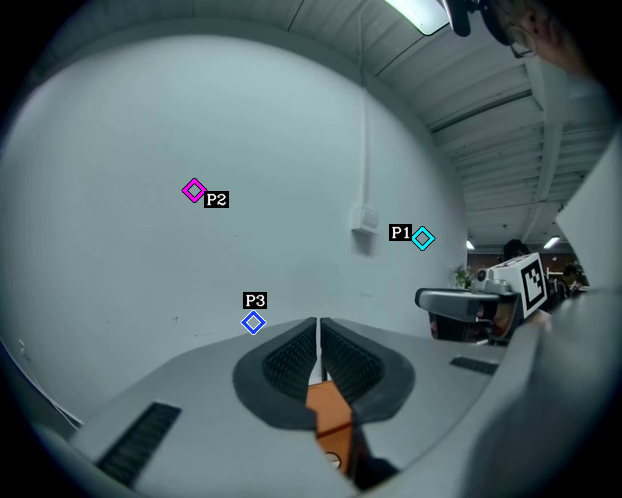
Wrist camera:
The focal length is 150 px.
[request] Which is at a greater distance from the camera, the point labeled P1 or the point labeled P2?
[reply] the point labeled P1
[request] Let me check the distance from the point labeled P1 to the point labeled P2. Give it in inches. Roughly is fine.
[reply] 40 inches
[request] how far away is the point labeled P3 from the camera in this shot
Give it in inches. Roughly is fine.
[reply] 14 inches
